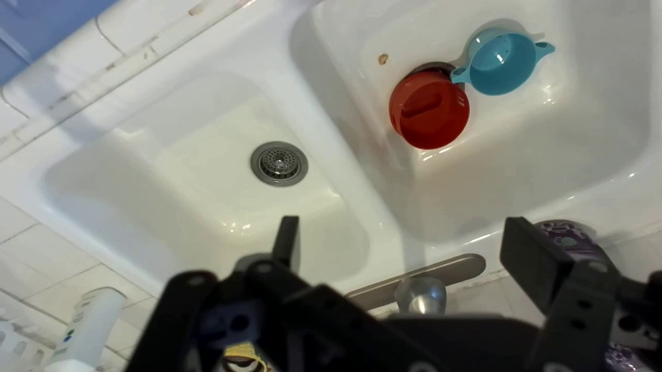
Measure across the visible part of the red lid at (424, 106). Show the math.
Physical span ≈ 13.7 cm
Endpoints: (398, 82), (457, 136)
Span in pixels = sqrt((457 - 398)^2 + (136 - 82)^2) = 80 px
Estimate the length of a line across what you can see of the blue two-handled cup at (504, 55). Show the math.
Physical span ≈ 9.7 cm
Endpoints: (489, 95), (514, 32)
Span in pixels = sqrt((514 - 489)^2 + (95 - 32)^2) = 68 px
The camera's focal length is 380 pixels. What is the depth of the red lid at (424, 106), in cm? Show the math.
Distance from the camera = focal length * physical span / span in pixels = 380 * 13.7 / 80 = 65.1 cm
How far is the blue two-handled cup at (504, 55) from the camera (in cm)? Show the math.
Distance from the camera = focal length * physical span / span in pixels = 380 * 9.7 / 68 = 54.2 cm
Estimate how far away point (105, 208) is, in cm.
62.2
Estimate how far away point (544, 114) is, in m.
0.655
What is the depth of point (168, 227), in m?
0.729
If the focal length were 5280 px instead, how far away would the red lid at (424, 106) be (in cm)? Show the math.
Distance from the camera = focal length * physical span / span in pixels = 5280 * 13.7 / 80 = 904.2 cm
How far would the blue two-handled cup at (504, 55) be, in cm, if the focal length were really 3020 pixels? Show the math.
Distance from the camera = focal length * physical span / span in pixels = 3020 * 9.7 / 68 = 430.8 cm
